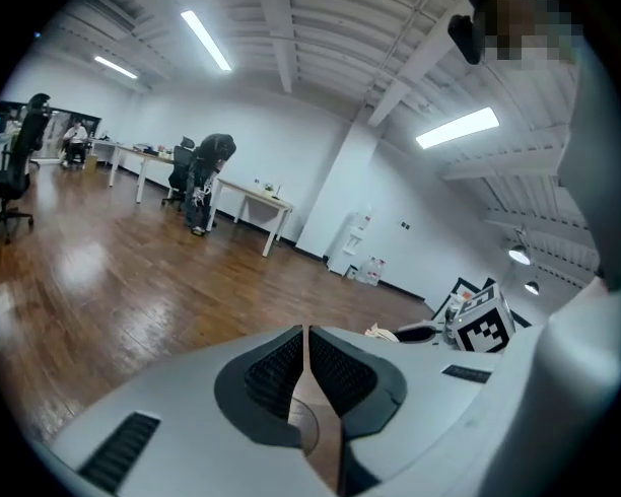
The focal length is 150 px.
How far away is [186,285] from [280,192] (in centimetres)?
223.8

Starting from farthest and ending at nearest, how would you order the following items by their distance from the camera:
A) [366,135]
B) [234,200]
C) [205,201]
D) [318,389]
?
[234,200] → [366,135] → [205,201] → [318,389]

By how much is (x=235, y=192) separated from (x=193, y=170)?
1153mm

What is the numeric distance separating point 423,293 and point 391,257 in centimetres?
147.4

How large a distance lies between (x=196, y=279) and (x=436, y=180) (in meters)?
4.235

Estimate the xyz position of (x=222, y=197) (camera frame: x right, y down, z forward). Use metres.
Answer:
(-1.749, -1.021, 2.775)

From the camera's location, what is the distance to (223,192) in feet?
9.010

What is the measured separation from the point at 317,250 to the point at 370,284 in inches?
49.66

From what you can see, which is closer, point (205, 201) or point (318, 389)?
point (318, 389)

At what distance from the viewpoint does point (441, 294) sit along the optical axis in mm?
3295

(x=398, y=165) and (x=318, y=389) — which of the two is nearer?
(x=318, y=389)

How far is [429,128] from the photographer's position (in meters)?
1.820

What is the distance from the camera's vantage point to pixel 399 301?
262.4 cm

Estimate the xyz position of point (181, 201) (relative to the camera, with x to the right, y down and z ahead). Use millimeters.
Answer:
(-2482, -903, 2408)

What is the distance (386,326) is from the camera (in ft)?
5.382

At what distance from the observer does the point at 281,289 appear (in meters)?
1.527

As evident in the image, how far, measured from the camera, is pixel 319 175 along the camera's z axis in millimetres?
2647

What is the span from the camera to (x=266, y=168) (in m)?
2.620

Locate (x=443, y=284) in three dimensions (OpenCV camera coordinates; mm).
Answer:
(3428, 935, 3219)

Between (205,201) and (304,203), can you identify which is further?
(304,203)

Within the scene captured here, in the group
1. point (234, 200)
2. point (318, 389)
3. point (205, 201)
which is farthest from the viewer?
point (234, 200)

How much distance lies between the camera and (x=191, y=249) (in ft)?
4.647

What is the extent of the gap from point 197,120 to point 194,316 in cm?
390.9
